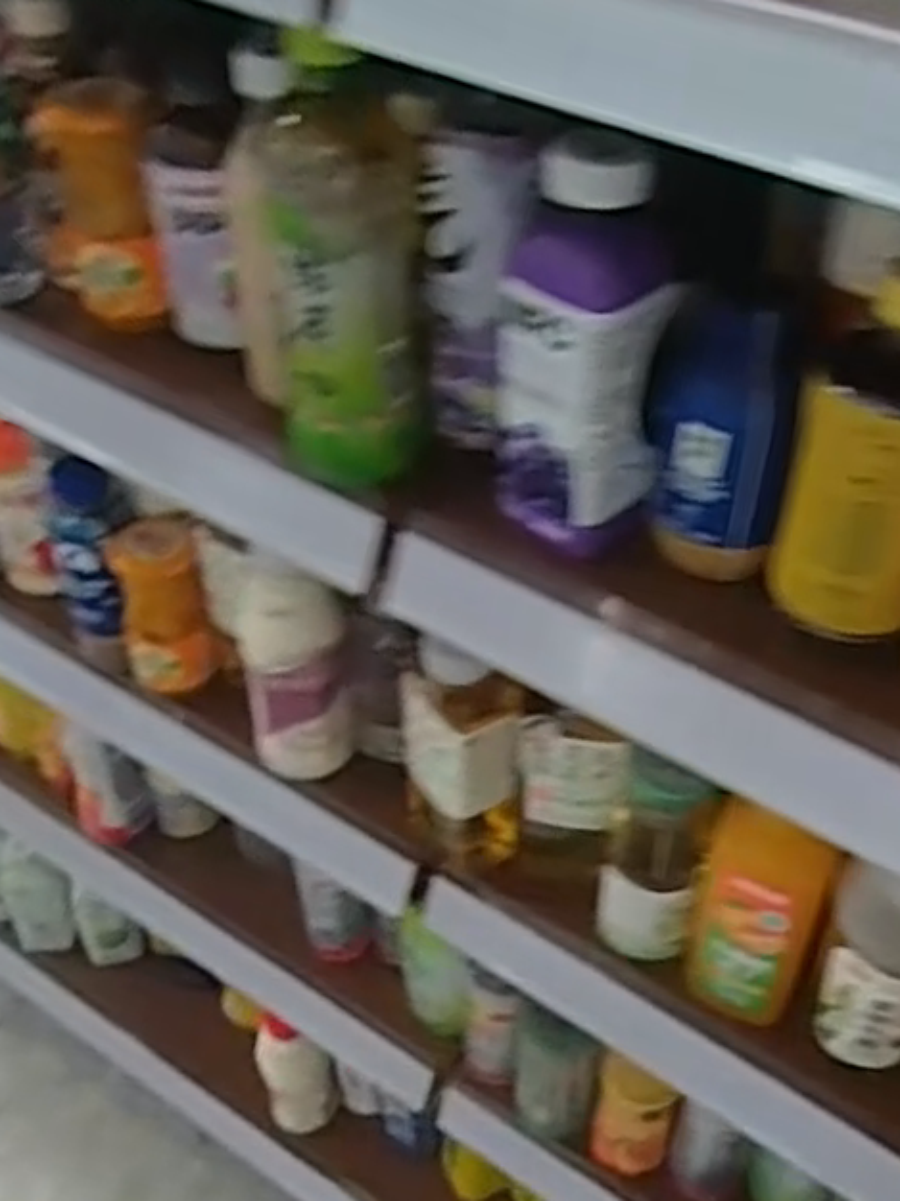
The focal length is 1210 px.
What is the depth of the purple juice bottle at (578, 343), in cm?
52.7
